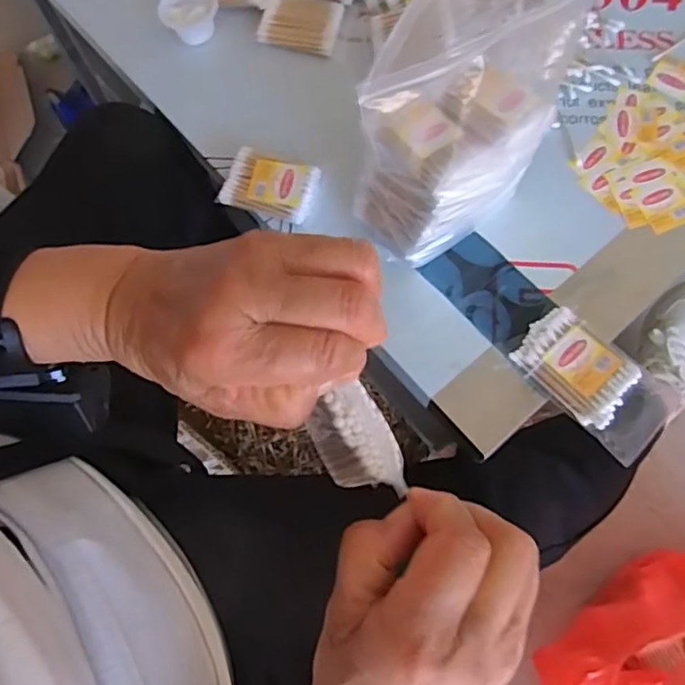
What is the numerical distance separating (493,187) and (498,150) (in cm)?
2.4

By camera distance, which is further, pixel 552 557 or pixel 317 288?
pixel 552 557

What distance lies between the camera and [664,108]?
0.526m

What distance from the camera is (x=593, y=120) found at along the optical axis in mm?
527

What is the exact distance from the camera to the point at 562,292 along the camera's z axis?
47.9 cm

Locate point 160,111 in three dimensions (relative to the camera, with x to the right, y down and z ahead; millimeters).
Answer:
(-167, -213, 558)

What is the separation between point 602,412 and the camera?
434 mm

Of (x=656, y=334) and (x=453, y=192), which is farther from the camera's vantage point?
(x=656, y=334)

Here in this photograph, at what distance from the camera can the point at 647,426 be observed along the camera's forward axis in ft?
1.402

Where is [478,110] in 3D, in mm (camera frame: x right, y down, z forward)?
(86, -147, 383)

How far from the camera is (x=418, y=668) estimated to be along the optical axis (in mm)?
209

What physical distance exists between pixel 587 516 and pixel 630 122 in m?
0.376

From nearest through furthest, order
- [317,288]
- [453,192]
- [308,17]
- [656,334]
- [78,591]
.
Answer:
[317,288] < [78,591] < [453,192] < [308,17] < [656,334]

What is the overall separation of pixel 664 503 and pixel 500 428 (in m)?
0.549

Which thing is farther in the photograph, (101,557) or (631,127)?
(631,127)

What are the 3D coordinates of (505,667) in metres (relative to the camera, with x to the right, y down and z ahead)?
(0.060, 0.119, 0.229)

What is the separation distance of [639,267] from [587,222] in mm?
54

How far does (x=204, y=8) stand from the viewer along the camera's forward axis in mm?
559

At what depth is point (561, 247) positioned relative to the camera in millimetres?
493

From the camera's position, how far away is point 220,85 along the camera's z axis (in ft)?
1.840

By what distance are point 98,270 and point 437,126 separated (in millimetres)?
236

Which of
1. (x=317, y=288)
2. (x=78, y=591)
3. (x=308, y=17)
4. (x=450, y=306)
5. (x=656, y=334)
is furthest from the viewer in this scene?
(x=656, y=334)

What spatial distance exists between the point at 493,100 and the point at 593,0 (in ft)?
0.898
